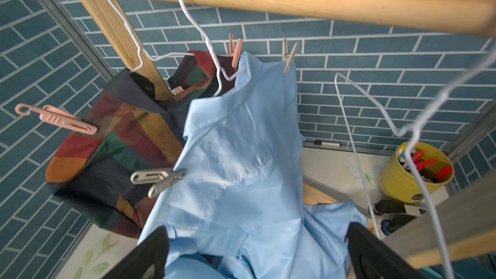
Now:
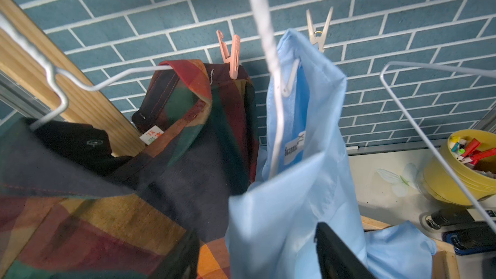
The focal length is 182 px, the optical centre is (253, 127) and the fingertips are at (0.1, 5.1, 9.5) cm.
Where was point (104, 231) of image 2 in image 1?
[146, 133]
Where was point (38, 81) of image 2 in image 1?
[125, 50]
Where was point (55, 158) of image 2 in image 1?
[137, 87]
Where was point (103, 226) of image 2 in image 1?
[146, 131]
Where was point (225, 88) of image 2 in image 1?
[226, 72]
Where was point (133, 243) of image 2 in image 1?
[158, 147]
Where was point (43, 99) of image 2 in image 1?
[124, 60]
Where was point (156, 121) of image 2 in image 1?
[181, 84]
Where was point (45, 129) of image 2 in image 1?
[133, 74]
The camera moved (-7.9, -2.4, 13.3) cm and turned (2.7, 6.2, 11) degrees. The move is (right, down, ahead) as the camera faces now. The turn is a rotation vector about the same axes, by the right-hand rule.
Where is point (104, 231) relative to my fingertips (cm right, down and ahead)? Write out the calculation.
Match in image 1: (146, 133)
Lens distortion: small, but non-square pixels can throw off triangulation
Depth by eye ~ 15.8 cm
Right of the camera ~ -13.1 cm
Down from the camera ~ 8.5 cm
Offset = (right, down, depth) - fingertips = (-13.1, 8.5, 15.8) - (0.1, 5.1, 9.5) = (-13.2, 3.4, 6.3) cm
Would the fingertips close on that exact spot? no
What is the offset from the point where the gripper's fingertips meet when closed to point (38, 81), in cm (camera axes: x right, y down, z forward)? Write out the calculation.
Match in image 1: (125, 50)
Lens distortion: small
Without the rotation = (125, 50) rotated by (-2.7, -6.2, -11) degrees = (83, 83)
Shift in x = 83 - 38 = 45 px
Pixels from centre = 83 - 253 = -170 px
Depth = (focal length * move right - pixels from centre * move ahead) / shift = (182 * (-7.9) - (-170) * 13.3) / 45 = (-1437.8 - (-2261)) / 45 = 823.2 / 45 = 18.3 cm
Right of the camera ~ -21.8 cm
Down from the camera ~ -4.3 cm
Offset = (right, down, depth) - fingertips = (-21.8, -4.3, 18.3) - (0.1, 5.1, 9.5) = (-21.9, -9.4, 8.8) cm
Would the fingertips close on that exact spot? no
